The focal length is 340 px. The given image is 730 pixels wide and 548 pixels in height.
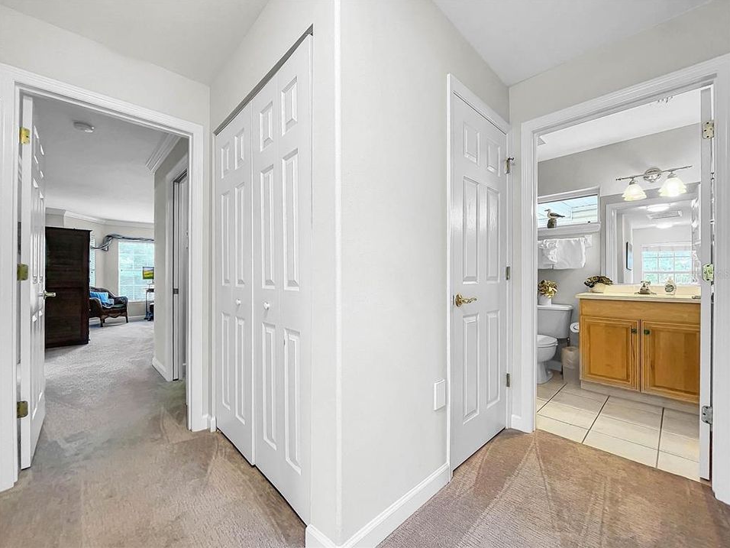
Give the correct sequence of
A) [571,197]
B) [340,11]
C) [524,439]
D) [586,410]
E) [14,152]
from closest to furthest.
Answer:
[340,11]
[14,152]
[524,439]
[586,410]
[571,197]

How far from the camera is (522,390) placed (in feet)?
7.26

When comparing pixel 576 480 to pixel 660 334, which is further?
pixel 660 334

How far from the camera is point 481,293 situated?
1.98m

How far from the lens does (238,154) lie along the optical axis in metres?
1.91

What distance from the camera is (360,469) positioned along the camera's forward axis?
49.4 inches

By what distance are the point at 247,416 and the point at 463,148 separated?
6.18ft

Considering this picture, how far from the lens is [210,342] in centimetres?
228

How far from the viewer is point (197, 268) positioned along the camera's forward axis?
88.2 inches

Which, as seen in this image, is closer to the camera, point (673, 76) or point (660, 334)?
point (673, 76)

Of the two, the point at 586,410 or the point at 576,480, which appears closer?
the point at 576,480

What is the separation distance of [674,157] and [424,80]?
280 cm

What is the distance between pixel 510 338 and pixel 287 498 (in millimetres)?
1622

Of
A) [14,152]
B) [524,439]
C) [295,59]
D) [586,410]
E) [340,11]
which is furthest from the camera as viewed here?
[586,410]

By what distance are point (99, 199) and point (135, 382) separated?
14.3 feet

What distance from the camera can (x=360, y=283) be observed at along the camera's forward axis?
49.3 inches

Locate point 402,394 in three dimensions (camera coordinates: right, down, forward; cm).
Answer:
(16, 51, 143)

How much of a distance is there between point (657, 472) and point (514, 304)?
1111mm

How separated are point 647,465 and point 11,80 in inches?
149

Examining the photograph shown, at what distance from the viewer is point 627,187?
3206mm

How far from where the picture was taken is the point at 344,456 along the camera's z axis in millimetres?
1192

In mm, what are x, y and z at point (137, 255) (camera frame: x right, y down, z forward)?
(-5815, -470, 8602)

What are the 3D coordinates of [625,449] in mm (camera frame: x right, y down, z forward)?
(1562, 1051, 2013)
